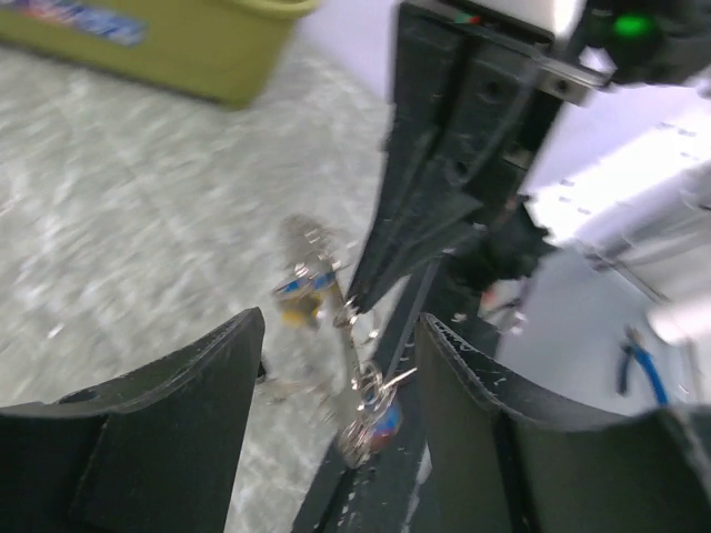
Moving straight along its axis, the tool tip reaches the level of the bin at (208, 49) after 0.392 m.
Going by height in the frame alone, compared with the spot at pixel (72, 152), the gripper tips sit lower.
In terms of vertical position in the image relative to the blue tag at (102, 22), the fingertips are further down.
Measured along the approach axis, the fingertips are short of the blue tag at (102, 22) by 0.372 m.
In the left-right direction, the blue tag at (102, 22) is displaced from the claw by 0.246 m left.
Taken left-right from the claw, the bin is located 0.155 m left.
